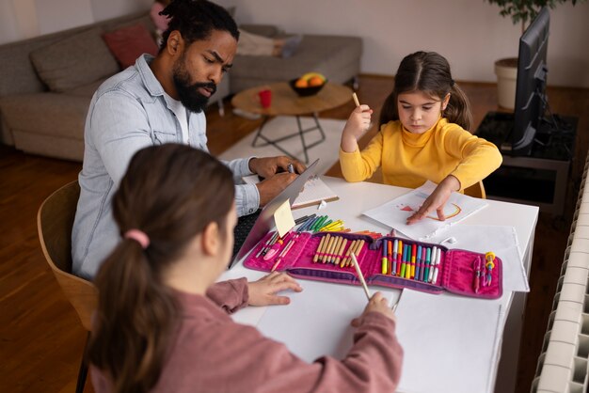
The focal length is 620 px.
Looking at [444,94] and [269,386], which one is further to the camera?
[444,94]

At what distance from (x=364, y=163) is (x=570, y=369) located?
0.94 m

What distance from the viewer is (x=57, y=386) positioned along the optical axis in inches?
84.3

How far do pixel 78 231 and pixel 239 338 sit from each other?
3.00 feet

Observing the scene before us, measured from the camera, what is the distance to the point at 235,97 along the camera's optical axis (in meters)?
3.97

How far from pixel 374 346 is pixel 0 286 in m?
2.21

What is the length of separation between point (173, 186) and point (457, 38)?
4.91 metres

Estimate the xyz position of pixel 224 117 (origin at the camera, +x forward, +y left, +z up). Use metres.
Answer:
(4.87, 0.55, 0.63)

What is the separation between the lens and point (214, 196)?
0.89 m

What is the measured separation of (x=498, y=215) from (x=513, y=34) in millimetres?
3893

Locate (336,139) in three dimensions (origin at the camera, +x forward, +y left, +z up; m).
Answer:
(4.32, -0.29, 0.40)

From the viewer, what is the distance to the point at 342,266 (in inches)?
56.1

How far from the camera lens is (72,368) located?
222cm

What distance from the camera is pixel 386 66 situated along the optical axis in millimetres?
5703

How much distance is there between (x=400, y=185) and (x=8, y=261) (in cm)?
192

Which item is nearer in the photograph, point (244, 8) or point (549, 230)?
point (549, 230)

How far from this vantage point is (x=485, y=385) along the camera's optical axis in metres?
1.07

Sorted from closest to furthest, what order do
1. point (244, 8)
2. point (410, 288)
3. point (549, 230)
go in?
point (410, 288), point (549, 230), point (244, 8)

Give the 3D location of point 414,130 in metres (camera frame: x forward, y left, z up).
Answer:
(2.00, -0.39, 0.21)

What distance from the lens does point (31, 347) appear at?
234 centimetres

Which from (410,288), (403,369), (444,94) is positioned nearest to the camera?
(403,369)

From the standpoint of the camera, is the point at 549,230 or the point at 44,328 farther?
the point at 549,230

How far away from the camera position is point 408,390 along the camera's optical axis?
1.06 m
